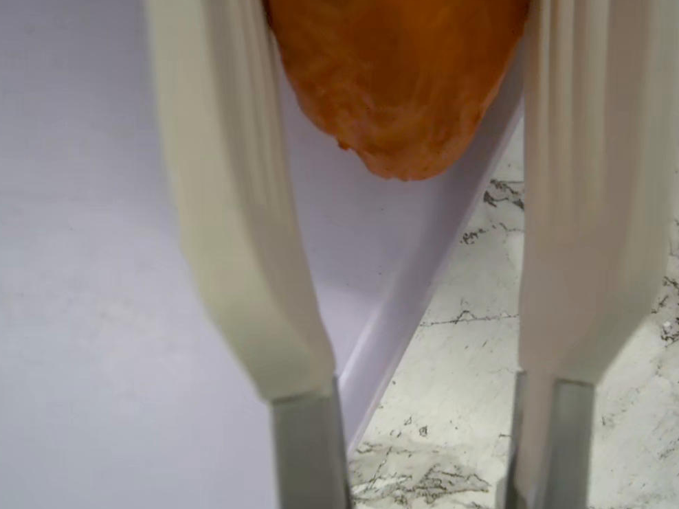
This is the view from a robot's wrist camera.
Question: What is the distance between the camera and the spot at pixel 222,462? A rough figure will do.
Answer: 15cm

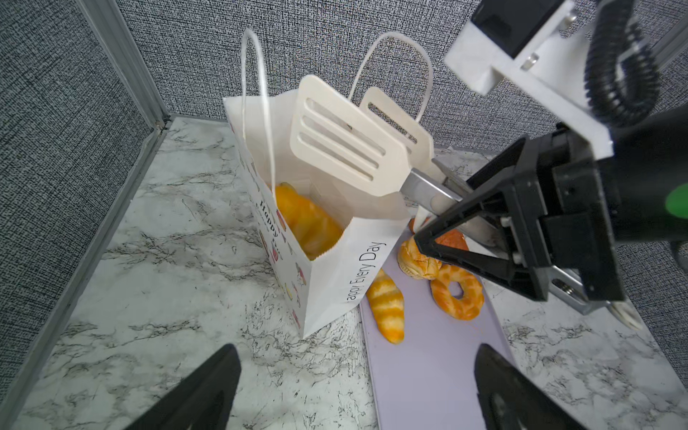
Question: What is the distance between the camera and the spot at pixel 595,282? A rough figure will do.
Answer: 11cm

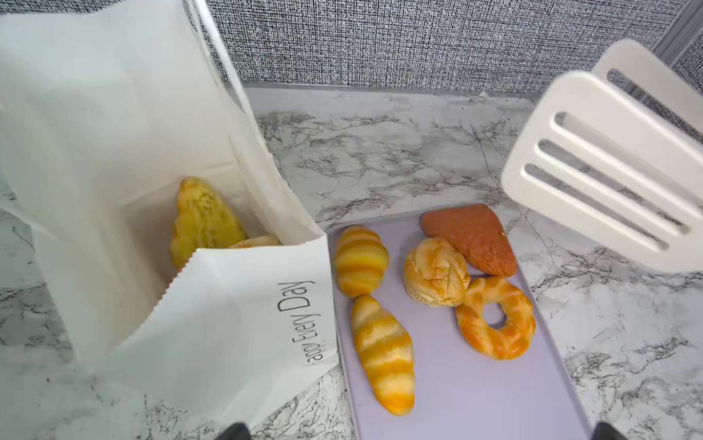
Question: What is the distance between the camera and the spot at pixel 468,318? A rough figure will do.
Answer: 40cm

